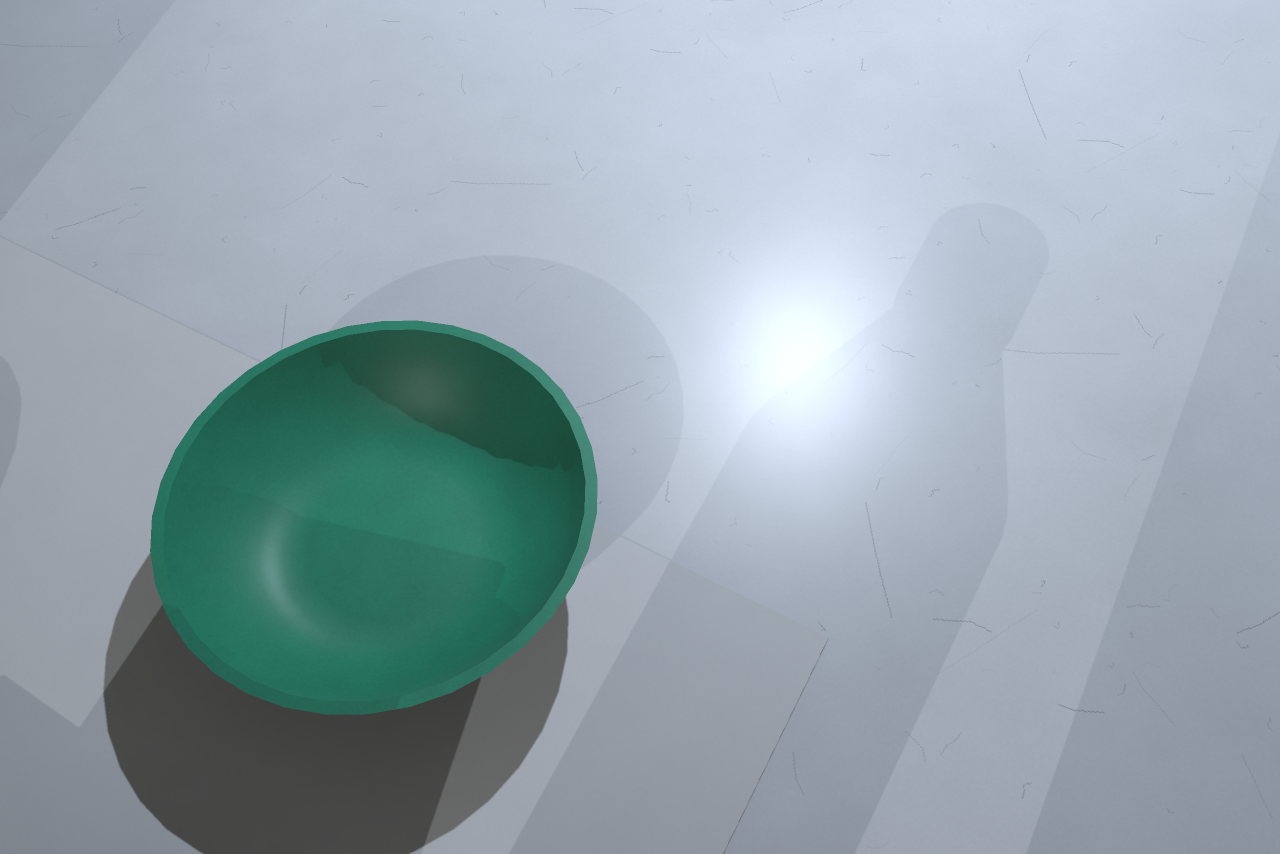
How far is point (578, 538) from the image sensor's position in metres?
0.279

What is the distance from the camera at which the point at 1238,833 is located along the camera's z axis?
26.8cm

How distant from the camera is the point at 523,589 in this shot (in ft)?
0.954

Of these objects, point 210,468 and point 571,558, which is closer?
point 571,558

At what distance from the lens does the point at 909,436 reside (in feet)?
1.066

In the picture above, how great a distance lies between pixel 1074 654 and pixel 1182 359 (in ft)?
0.329

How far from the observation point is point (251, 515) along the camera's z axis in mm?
305

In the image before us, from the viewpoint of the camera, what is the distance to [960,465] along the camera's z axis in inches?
12.59

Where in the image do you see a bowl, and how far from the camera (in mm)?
[374, 517], 310 mm

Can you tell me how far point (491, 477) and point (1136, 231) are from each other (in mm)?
211

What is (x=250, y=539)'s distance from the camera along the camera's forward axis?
30.2cm

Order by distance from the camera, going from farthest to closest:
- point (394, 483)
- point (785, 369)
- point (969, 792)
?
point (785, 369) → point (394, 483) → point (969, 792)

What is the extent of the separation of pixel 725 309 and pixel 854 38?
0.419 feet

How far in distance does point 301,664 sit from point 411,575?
0.116 ft

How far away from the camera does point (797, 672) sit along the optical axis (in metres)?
0.289

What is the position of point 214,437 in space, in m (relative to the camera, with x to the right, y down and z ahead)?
(-0.108, 0.003, 0.301)

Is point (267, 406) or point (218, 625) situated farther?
point (267, 406)

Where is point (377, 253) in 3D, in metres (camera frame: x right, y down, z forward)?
(-0.081, -0.053, 0.363)
